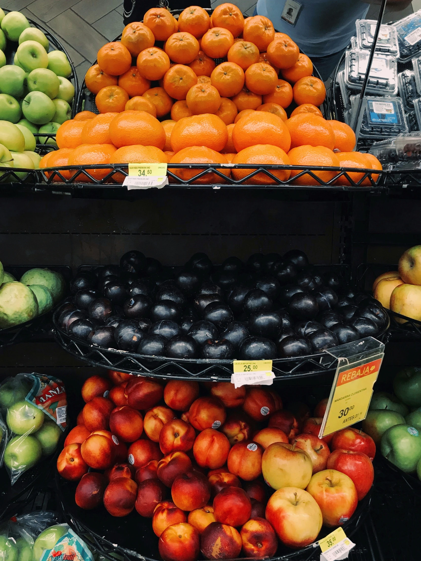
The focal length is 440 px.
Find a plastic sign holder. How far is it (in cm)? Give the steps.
Pixel: (352, 383)
Endpoints: (325, 436), (369, 337)
Size in the image = sqrt((369 - 325)^2 + (436 - 337)^2) = 108 px
Real size: about 14.1 cm
Distance from the camera = focal length * real size / size in the image = 440 * 14.1 / 108 = 57.4 cm
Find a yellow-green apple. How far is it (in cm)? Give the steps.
Pixel: (294, 516)
Endpoints: (279, 489), (309, 543)
Size in the image = sqrt((309 - 279)^2 + (543 - 489)^2) = 62 px
Real size: about 8.3 cm
Distance from the camera = focal length * real size / size in the image = 440 * 8.3 / 62 = 58.9 cm
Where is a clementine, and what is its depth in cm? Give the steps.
Pixel: (261, 131)
Endpoints: (232, 130), (288, 132)
Size in the image = sqrt((288 - 232)^2 + (132 - 130)^2) = 56 px
Real size: about 8.1 cm
Distance from the camera = focal length * real size / size in the image = 440 * 8.1 / 56 = 63.6 cm
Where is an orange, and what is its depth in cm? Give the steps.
Pixel: (198, 159)
Endpoints: (169, 160), (229, 169)
Size in the image = sqrt((229 - 169)^2 + (169 - 160)^2) = 61 px
Real size: about 8.1 cm
Distance from the camera = focal length * real size / size in the image = 440 * 8.1 / 61 = 58.4 cm
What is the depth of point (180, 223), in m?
0.929
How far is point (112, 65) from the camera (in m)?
0.796
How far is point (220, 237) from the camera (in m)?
0.937
